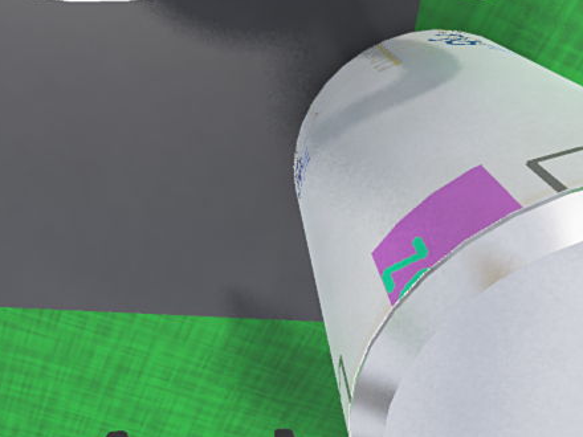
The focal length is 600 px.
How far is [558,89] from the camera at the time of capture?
111 millimetres

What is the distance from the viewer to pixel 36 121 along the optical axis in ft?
0.56

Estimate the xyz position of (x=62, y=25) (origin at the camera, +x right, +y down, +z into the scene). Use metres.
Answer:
(-0.062, -0.052, 0.161)

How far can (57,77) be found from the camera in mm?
167

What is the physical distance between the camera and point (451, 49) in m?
0.14

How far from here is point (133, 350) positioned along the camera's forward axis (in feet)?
0.69

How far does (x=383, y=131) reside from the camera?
0.12 m

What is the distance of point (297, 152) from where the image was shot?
171 millimetres

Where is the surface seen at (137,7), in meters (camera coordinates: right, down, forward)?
(-0.041, -0.056, 0.161)

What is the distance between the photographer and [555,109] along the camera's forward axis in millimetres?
100
